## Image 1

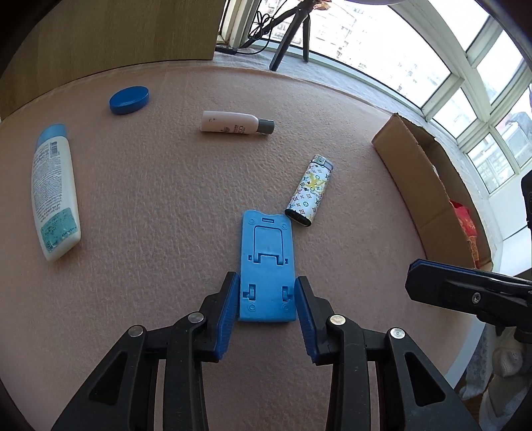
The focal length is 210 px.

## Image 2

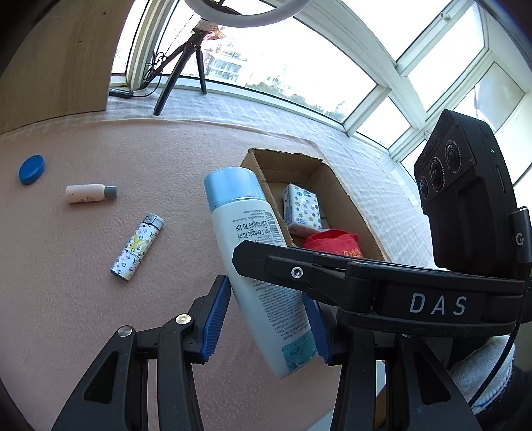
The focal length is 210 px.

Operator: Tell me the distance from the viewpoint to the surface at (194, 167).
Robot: The picture puts the surface at (194, 167) at a depth of 28.8cm.
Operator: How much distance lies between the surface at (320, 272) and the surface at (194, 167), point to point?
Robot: A straight line from the surface at (320, 272) to the surface at (194, 167) would be 27.5cm long.
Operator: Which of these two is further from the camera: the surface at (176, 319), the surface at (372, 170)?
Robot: Of the surface at (176, 319) and the surface at (372, 170), the one with the larger depth is the surface at (372, 170).
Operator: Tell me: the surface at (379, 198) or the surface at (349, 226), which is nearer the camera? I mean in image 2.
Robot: For the surface at (379, 198) versus the surface at (349, 226), closer to the camera is the surface at (349, 226).
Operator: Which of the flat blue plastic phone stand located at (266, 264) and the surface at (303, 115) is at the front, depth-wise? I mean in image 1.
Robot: Checking the flat blue plastic phone stand located at (266, 264) against the surface at (303, 115), the one with less depth is the flat blue plastic phone stand located at (266, 264).
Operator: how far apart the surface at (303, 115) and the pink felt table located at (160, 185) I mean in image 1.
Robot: The distance separating the surface at (303, 115) and the pink felt table located at (160, 185) is roughly 20.1cm.
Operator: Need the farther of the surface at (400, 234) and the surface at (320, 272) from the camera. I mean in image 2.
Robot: As for the surface at (400, 234) and the surface at (320, 272), the farther away is the surface at (400, 234).
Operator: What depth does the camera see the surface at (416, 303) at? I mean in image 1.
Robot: Seen from the camera, the surface at (416, 303) lies at a depth of 16.4cm.
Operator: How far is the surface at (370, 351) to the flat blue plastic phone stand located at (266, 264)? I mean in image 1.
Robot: The distance of the surface at (370, 351) from the flat blue plastic phone stand located at (266, 264) is about 8.3cm.
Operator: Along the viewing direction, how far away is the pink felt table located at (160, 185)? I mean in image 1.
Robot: The pink felt table located at (160, 185) lies at roughly 13.9cm from the camera.
